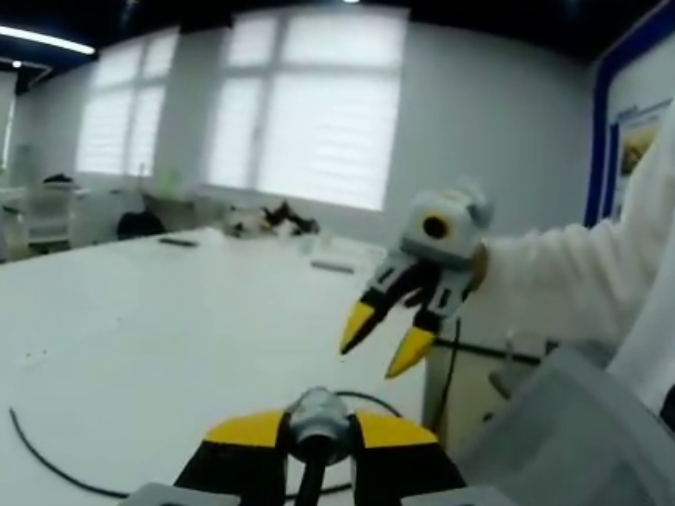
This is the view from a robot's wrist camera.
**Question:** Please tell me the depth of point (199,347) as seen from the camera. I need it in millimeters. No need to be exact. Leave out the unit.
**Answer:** 552

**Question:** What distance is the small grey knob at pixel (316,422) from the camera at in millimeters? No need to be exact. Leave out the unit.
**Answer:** 99

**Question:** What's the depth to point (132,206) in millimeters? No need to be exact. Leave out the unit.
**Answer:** 1634

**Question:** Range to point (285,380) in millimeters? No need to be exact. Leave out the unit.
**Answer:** 514

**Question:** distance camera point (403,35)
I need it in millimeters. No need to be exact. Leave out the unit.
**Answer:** 2191

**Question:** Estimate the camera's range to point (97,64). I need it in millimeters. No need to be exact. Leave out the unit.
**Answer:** 2781

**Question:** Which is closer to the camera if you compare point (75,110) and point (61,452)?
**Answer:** point (61,452)

